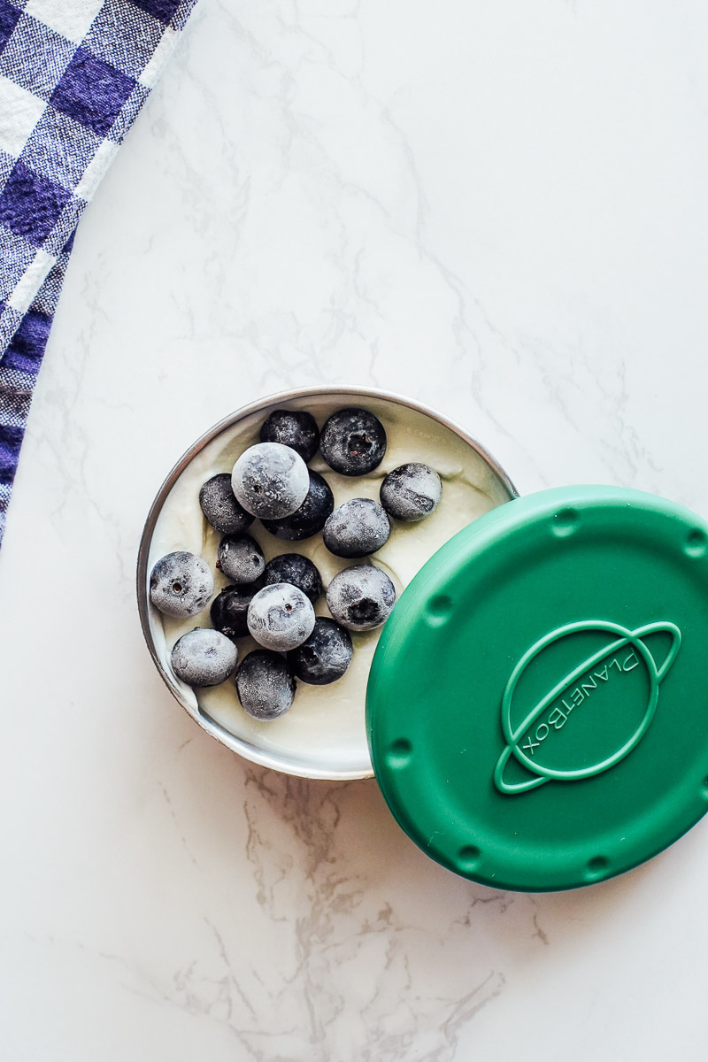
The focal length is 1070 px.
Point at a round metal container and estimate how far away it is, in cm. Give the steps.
Pixel: (153, 519)
Edge pixels: (217, 738), (331, 388)
Span in pixels = sqrt((331 - 217)^2 + (738 - 388)^2) = 368 px
Physical span: about 8.1 cm
Depth = focal length * physical span / span in pixels = 1070 * 8.1 / 368 = 23.6 cm
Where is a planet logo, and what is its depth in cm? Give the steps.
Pixel: (581, 701)
Edge pixels: (496, 784), (668, 622)
Span in pixels = sqrt((668 - 496)^2 + (784 - 622)^2) = 236 px
Physical span: about 5.1 cm
Depth = focal length * physical span / span in pixels = 1070 * 5.1 / 236 = 23.1 cm
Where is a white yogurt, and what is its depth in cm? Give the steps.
Pixel: (403, 557)
Edge pixels: (240, 738), (405, 407)
Span in pixels = sqrt((405 - 240)^2 + (738 - 407)^2) = 370 px
Physical span: about 8.4 cm
Depth = focal length * physical span / span in pixels = 1070 * 8.4 / 370 = 24.3 cm
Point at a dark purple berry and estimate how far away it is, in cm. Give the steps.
Pixel: (265, 685)
Edge pixels: (261, 649), (267, 720)
Span in pixels = sqrt((267 - 261)^2 + (720 - 649)^2) = 71 px
Physical span: about 1.6 cm
Depth = focal length * physical span / span in pixels = 1070 * 1.6 / 71 = 24.1 cm
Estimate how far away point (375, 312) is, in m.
0.262
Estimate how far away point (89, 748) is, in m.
0.267
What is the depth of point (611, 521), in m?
0.230
